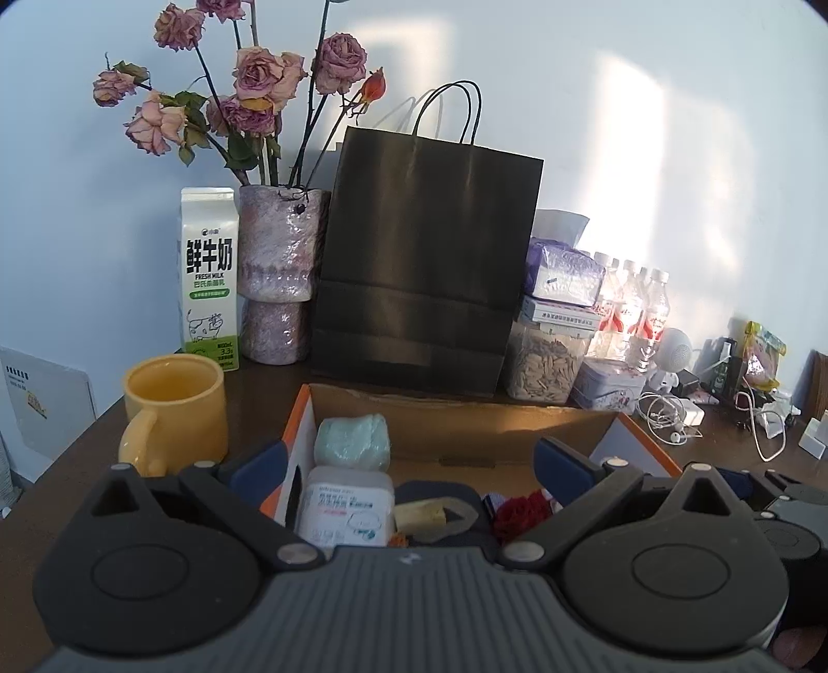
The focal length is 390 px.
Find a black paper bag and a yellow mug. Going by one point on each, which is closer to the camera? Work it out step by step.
Black paper bag: at (429, 223), depth ≈ 45.9 cm
Yellow mug: at (168, 424), depth ≈ 25.0 cm
Compare the depths: 25.0 < 45.9
Closer to the camera: yellow mug
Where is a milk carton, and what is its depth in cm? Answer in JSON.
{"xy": [208, 246], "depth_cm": 39.4}
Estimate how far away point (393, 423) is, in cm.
34.3
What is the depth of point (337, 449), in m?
0.288
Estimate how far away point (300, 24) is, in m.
0.431
